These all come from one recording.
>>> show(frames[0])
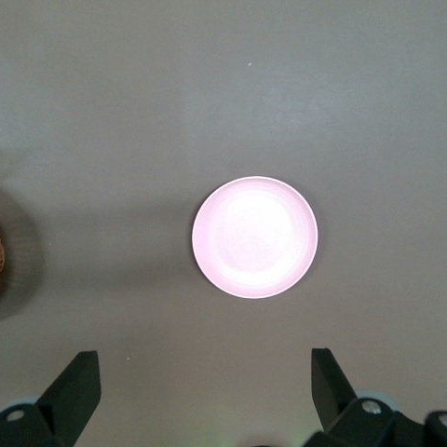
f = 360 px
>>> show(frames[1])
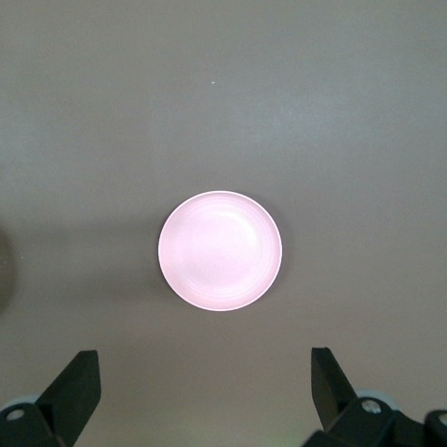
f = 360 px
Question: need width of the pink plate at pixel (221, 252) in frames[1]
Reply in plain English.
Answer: The width across the pink plate at pixel (221, 252) in frames[1] works out to 198 millimetres.

